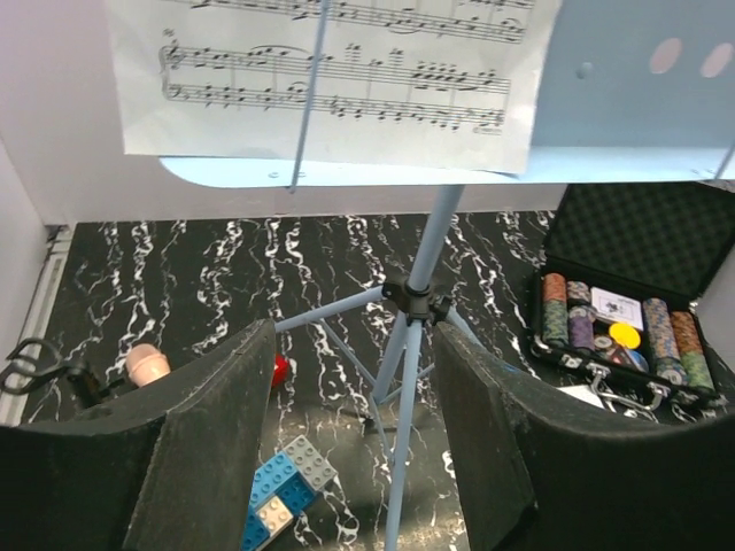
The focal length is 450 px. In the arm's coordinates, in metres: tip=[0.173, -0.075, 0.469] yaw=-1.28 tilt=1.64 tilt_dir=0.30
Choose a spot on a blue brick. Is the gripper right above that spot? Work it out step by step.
Blue brick: pixel (296, 496)
Where the gripper would land: below the picture
Gap right in the picture: about 0.001 m
Gap up in the picture: about 0.088 m
Picture right, in the arm's axes = (cos(yaw), sin(yaw)) = (cos(-1.28), sin(-1.28)) = (0.287, -0.958)
Picture up, in the arm's axes = (-sin(yaw), cos(yaw)) = (0.958, 0.287)
Move = gap right * picture right + gap up * picture up = 0.001 * (0.287, -0.958) + 0.088 * (0.958, 0.287) = (0.085, 0.024) m
New position = tip + move = (0.173, -0.075) + (0.085, 0.024) = (0.258, -0.051) m
Distance to move = sqrt(0.085^2 + 0.024^2) = 0.088 m
Lined up (within 0.02 m)? 0.088 >= 0.02, so no
